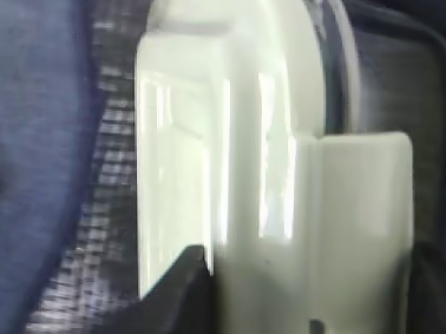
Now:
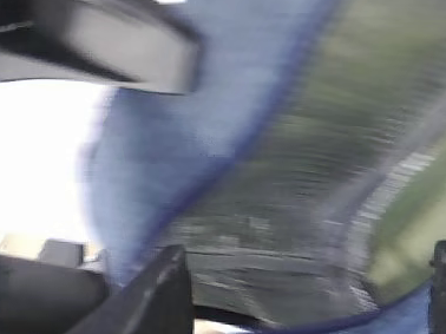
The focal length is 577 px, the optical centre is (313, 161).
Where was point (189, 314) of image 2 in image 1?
on the gripper
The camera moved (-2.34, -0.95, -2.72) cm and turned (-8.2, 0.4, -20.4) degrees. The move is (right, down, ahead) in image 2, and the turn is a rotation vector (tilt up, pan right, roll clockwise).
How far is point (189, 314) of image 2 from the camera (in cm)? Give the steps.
In image 1: it moves with the camera, so can't triangulate
Depth ≈ 11.7 cm
